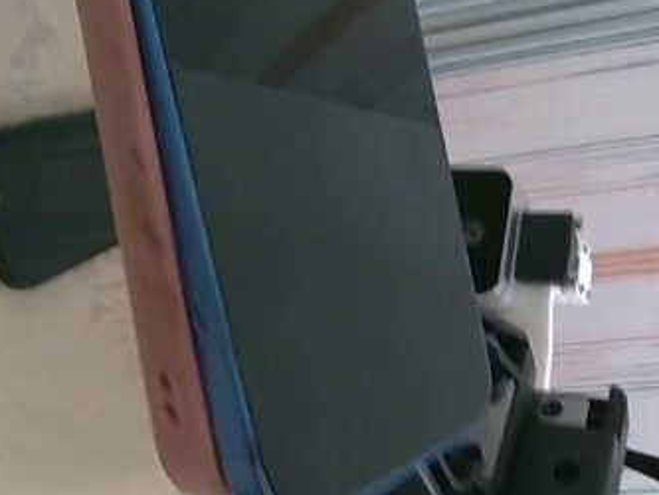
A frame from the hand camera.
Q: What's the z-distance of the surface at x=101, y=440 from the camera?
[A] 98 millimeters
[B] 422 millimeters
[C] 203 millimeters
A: [B]
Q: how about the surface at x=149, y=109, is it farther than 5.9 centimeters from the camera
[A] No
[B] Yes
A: [B]
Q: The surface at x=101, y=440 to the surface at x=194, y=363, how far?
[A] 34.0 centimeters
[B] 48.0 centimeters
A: [A]
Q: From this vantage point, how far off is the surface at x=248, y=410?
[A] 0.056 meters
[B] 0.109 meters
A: [B]
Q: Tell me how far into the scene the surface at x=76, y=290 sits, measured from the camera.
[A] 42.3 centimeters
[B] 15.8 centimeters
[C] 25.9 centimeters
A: [A]
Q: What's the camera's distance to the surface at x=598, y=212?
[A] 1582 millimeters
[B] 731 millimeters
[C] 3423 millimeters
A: [B]
